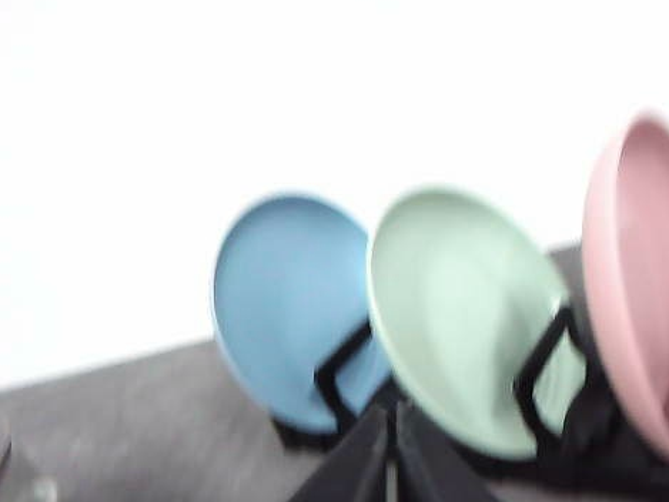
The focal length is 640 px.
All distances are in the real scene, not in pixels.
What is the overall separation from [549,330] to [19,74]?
0.691 meters

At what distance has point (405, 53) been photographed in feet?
2.302

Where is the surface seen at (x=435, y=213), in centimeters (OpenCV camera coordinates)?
(7.7, -2.9, 48.8)

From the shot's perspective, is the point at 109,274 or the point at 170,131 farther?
the point at 109,274

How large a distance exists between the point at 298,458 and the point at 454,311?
19.3 cm

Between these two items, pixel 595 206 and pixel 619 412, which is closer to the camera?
pixel 595 206

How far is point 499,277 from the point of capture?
0.504 metres

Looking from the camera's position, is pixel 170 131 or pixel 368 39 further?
pixel 170 131

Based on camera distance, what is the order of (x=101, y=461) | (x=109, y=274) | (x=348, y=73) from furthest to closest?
1. (x=109, y=274)
2. (x=348, y=73)
3. (x=101, y=461)

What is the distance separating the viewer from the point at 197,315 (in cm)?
88.2

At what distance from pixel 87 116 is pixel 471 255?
532mm

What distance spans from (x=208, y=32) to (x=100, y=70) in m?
0.143

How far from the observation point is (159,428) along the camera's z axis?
0.690 m

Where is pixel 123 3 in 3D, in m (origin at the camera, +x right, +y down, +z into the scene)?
(-0.232, -0.274, 0.752)

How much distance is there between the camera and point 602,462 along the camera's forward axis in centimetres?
38.7

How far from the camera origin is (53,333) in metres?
0.939

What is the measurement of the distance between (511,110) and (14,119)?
59.5cm

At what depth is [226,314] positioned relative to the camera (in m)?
0.504

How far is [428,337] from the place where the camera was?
434 millimetres

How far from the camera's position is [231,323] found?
505 millimetres

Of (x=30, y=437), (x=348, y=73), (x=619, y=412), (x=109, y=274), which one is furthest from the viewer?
(x=109, y=274)

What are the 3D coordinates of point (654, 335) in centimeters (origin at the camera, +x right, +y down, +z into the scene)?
(20.1, 5.3, 39.0)

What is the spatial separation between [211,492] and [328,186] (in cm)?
37.6
